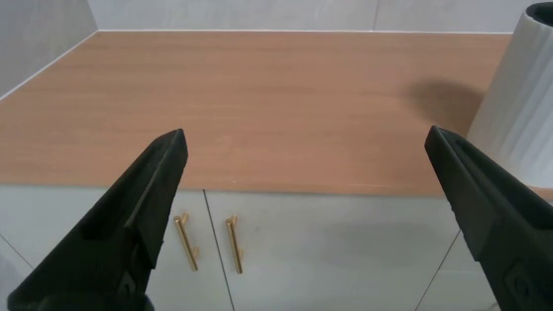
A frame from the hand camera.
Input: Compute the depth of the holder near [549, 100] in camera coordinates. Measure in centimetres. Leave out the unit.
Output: 35
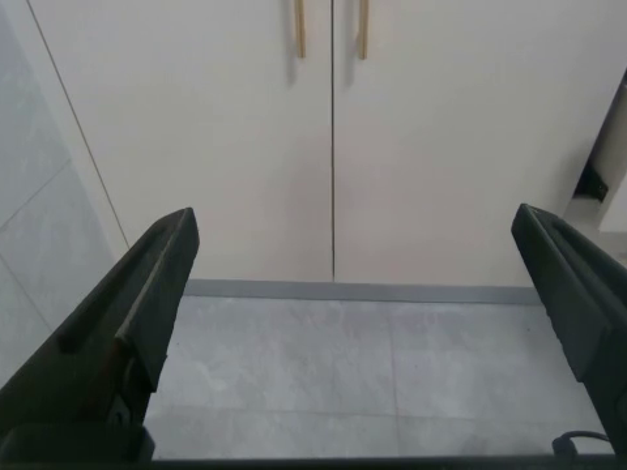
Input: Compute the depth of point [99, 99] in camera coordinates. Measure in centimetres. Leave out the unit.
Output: 65
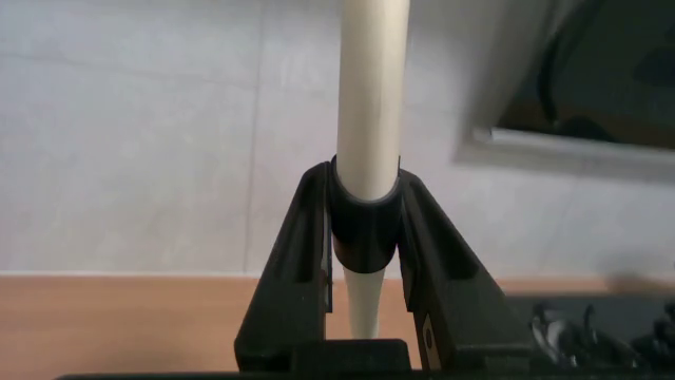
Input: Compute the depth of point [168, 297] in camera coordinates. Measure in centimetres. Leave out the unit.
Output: 61
